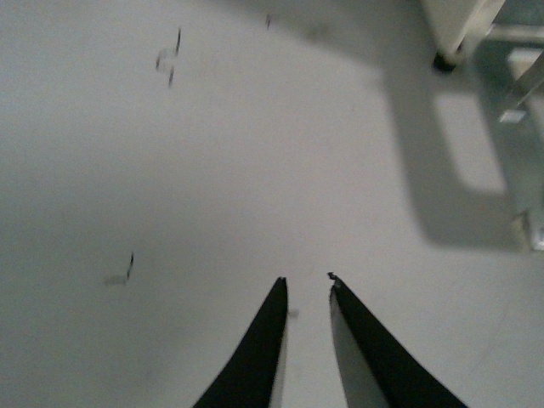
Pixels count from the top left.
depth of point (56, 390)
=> ~151 mm
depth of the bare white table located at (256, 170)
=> ~217 mm
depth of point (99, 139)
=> ~224 mm
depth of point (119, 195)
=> ~204 mm
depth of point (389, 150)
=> ~230 mm
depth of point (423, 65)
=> ~276 mm
